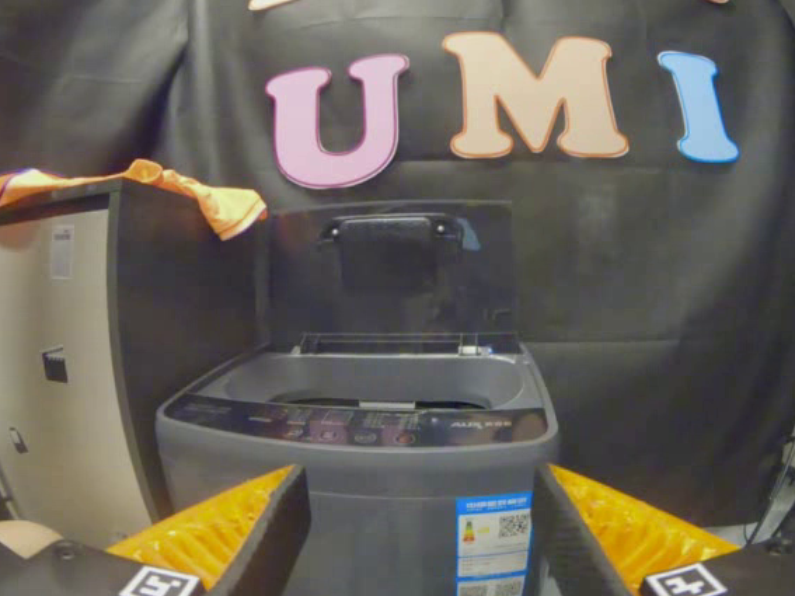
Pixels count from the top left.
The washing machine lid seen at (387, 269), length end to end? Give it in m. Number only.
0.349
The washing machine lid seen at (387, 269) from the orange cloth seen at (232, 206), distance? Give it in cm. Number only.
22.8
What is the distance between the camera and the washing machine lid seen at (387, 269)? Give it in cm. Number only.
61.9
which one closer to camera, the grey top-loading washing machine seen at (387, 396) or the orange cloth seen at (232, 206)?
orange cloth
